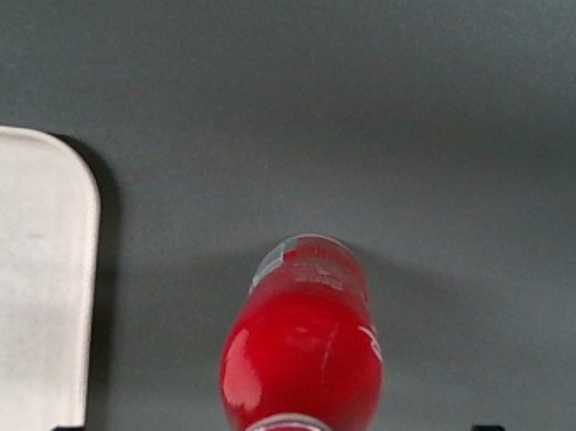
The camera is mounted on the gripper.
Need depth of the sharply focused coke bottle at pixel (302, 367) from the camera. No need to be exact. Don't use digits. one hundred seventy-one millimetres
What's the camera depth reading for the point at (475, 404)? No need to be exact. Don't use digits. three hundred fifteen millimetres
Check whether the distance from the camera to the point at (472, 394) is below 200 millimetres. no
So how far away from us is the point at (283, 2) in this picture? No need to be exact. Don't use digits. two hundred ninety-two millimetres
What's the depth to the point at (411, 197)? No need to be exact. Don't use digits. three hundred two millimetres
